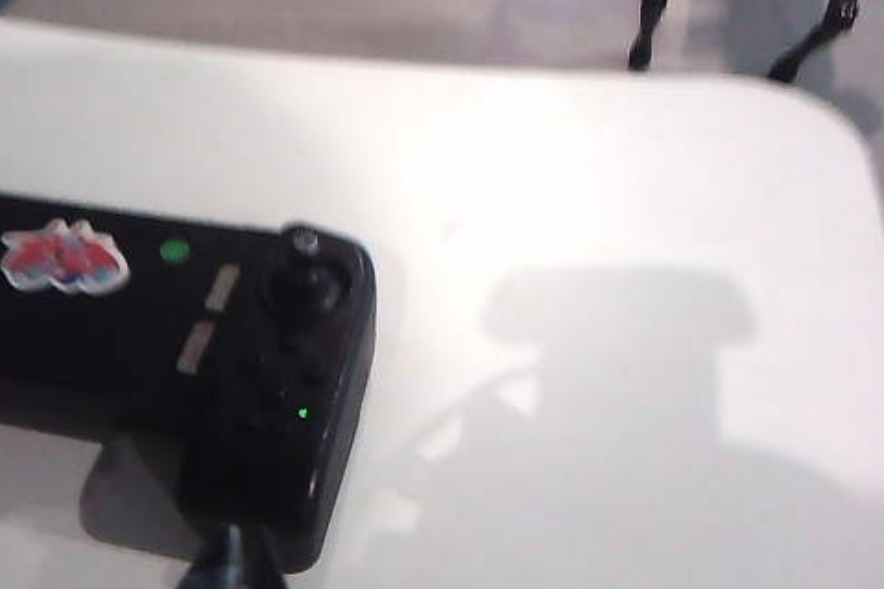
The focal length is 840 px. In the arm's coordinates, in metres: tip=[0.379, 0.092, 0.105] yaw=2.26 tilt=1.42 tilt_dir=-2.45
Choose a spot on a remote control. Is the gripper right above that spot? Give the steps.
Remote control: pixel (39, 314)
Spot straight below the gripper: below the picture
Gap right in the picture ≈ -0.092 m
Gap up in the picture ≈ 0.138 m
Picture right, in the arm's axes = (cos(yaw), sin(yaw)) = (cos(2.26), sin(2.26)) = (-0.636, 0.772)
Picture up, in the arm's axes = (-sin(yaw), cos(yaw)) = (-0.772, -0.636)
Move = gap right × picture right + gap up × picture up = -0.092 × (-0.636, 0.772) + 0.138 × (-0.772, -0.636) = (-0.048, -0.159) m
Goal = tip + move = (0.379, 0.092) + (-0.048, -0.159) = (0.331, -0.067) m
Distance to move = √((-0.048)² + (-0.159)²) = 0.166 m
Lined up (within 0.02 m)? 0.166 ≥ 0.02, so no
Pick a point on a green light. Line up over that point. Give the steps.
Green light: pixel (174, 250)
Spot straight below the gripper: below the picture
Gap right in the picture ≈ -0.052 m
Gap up in the picture ≈ 0.166 m
Picture right, in the arm's axes = (cos(yaw), sin(yaw)) = (cos(2.26), sin(2.26)) = (-0.636, 0.772)
Picture up, in the arm's axes = (-sin(yaw), cos(yaw)) = (-0.772, -0.636)
Move = gap right × picture right + gap up × picture up = -0.052 × (-0.636, 0.772) + 0.166 × (-0.772, -0.636) = (-0.095, -0.146) m
Goal = tip + move = (0.379, 0.092) + (-0.095, -0.146) = (0.284, -0.054) m
Distance to move = √((-0.095)² + (-0.146)²) = 0.174 m
Lined up before moving (within 0.02 m)? 0.174 ≥ 0.02, so no
